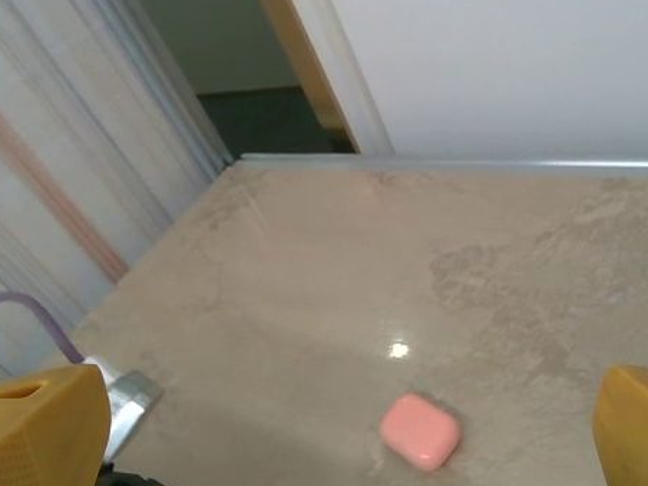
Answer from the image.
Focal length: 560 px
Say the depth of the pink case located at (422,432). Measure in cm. approximately 42.0 centimetres
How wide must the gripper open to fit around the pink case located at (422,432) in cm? approximately 5.6 centimetres
